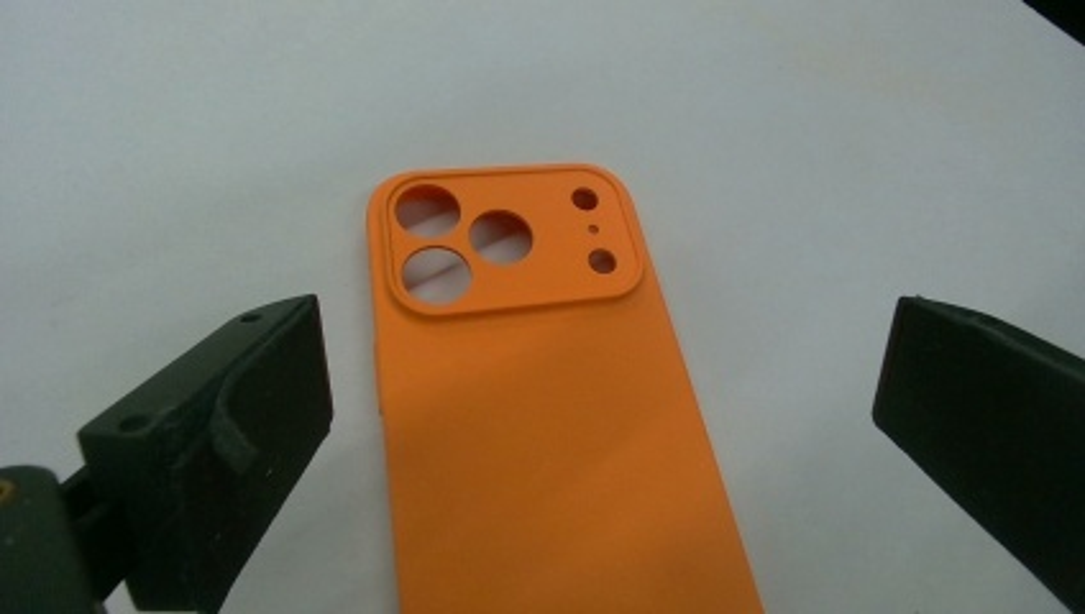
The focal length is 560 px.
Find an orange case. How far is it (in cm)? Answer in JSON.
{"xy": [564, 510], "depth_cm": 12.3}
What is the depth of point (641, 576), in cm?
11.8
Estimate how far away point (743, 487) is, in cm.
14.1
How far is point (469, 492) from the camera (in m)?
0.121
